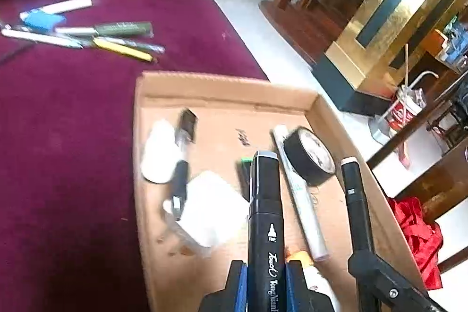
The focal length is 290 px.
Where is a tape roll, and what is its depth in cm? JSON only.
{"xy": [309, 156], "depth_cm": 25.5}
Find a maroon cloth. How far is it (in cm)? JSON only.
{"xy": [25, 271], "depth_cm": 14.3}
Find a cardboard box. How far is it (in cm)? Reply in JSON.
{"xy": [233, 109], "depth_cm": 30.5}
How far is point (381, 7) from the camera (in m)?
1.573
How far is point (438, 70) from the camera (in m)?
1.860
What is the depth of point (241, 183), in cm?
25.3
